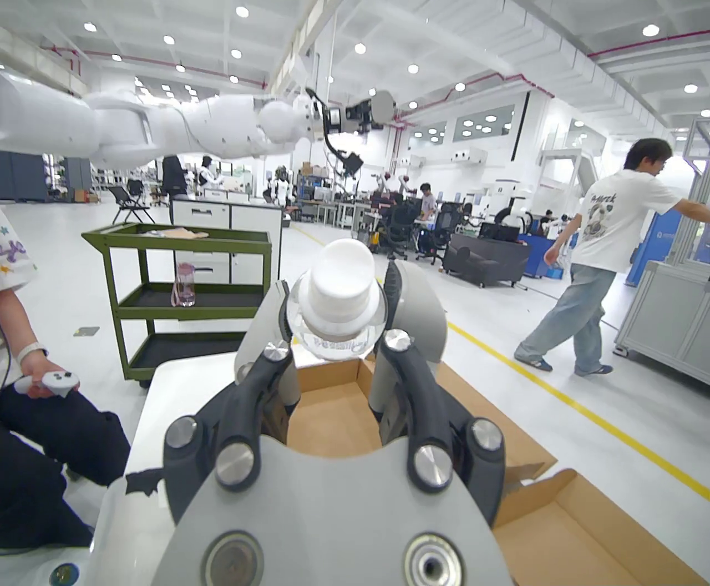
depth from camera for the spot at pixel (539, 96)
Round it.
4.3 meters

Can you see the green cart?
yes

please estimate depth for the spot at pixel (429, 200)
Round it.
3.9 meters

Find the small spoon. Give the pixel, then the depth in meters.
no small spoon in view

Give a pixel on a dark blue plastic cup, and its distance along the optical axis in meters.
no dark blue plastic cup in view

